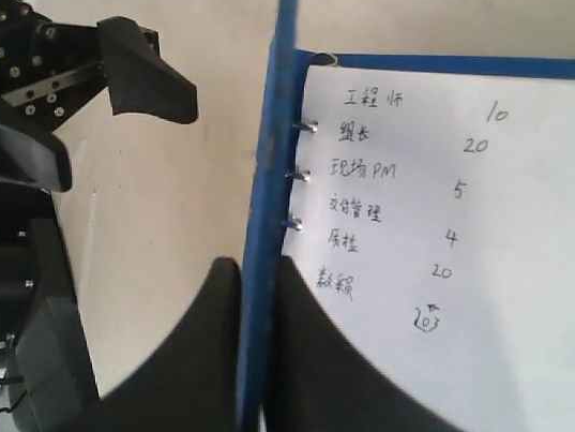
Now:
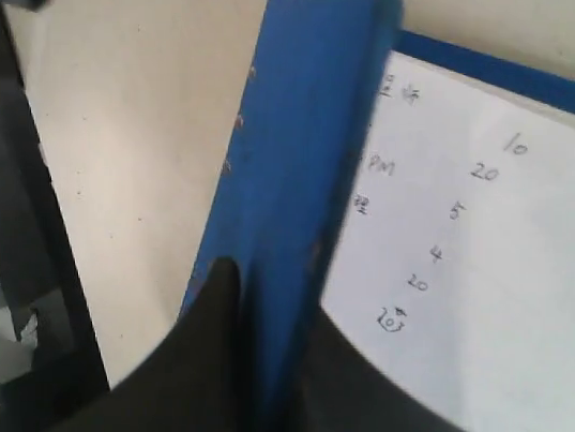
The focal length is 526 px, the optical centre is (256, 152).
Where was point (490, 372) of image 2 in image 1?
out of view
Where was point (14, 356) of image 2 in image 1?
out of view
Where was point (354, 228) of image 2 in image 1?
hidden
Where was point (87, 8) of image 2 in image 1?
[117, 230]
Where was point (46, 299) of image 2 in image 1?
out of view
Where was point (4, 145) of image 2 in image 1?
[61, 356]
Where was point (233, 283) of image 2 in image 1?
on the gripper
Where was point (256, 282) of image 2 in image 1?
on the gripper
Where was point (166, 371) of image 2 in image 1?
on the gripper
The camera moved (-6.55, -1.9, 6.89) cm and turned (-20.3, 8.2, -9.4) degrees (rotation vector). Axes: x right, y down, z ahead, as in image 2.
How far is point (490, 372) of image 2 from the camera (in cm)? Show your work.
Same point in image 1: out of view, so can't triangulate
Depth ≈ 15.5 cm
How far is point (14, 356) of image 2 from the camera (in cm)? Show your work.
Same point in image 1: out of view, so can't triangulate
Depth ≈ 49.2 cm
